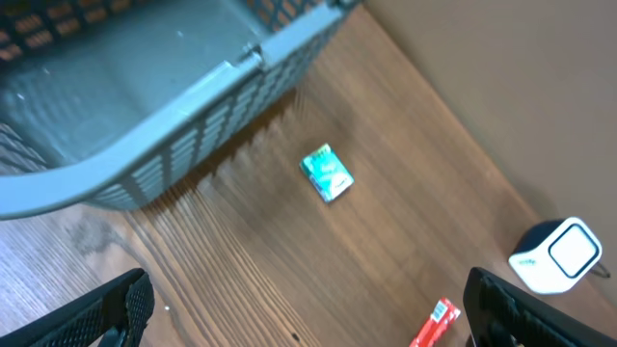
Q: A list of the two items meant to run from right to left was accidentally written left to right. Which item heads that mistaken list, the red stick packet near 446,312 or the teal packet near 326,173?
[1] the teal packet
[2] the red stick packet
A: 1
Q: Which half of the frame is the better place to drop a tool that must not touch the part of the grey basket near 129,95, left or right?
[1] right
[2] left
A: 1
Q: A bar sliding in from the left side of the image would reach which one last, the teal packet near 326,173 or the red stick packet near 446,312?
[1] the teal packet
[2] the red stick packet
A: 2
